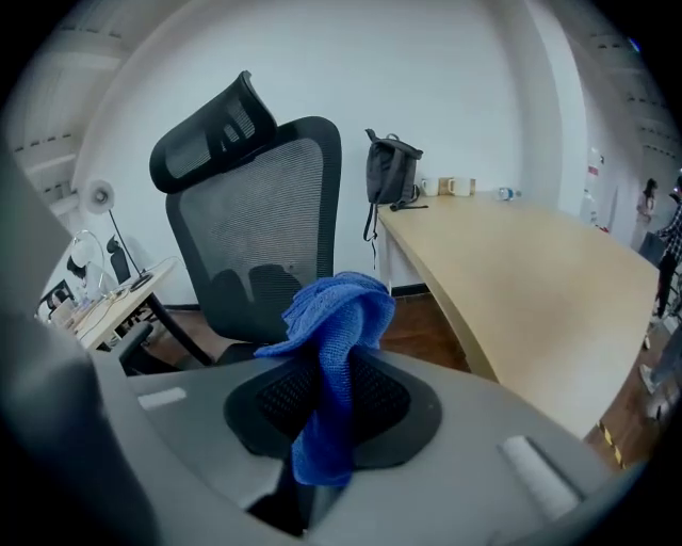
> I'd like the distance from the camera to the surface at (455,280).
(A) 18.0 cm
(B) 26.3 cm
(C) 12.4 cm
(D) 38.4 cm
(A) 18.0 cm
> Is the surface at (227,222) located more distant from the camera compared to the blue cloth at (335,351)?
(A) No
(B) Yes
(B) Yes
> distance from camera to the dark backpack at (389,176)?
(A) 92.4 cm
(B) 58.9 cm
(B) 58.9 cm
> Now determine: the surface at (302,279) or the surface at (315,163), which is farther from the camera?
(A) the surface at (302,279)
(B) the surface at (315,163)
(A) the surface at (302,279)
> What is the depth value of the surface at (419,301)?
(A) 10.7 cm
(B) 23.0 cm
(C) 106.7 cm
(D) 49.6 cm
(C) 106.7 cm
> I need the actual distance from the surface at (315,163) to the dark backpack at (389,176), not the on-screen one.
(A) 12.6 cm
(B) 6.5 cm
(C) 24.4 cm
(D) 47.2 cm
(D) 47.2 cm
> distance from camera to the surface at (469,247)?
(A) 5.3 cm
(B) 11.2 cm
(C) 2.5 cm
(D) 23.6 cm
(D) 23.6 cm
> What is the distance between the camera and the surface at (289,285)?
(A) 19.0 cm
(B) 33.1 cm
(B) 33.1 cm
